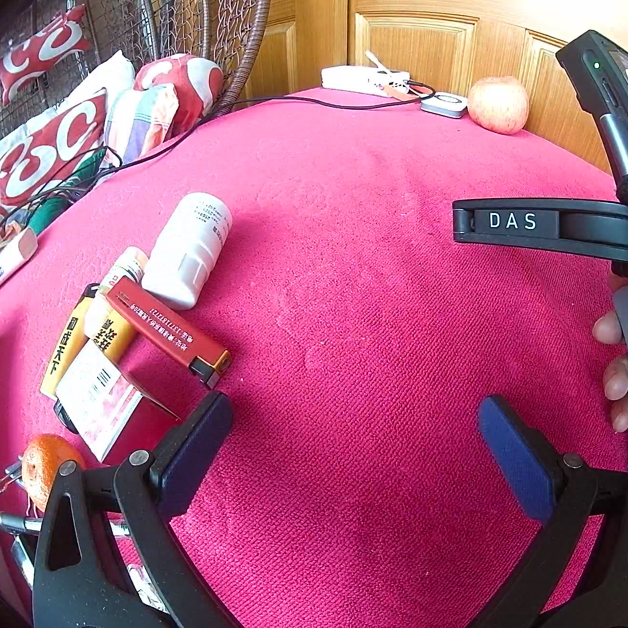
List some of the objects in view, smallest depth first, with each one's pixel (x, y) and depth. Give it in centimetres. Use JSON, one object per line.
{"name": "red lighter", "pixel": [176, 336], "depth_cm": 11.5}
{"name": "white plastic bottle", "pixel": [189, 246], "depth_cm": 12.9}
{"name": "small white bottle", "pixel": [132, 263], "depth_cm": 14.3}
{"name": "red apple", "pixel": [498, 105], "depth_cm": 26.4}
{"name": "white power strip", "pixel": [371, 81], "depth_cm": 37.0}

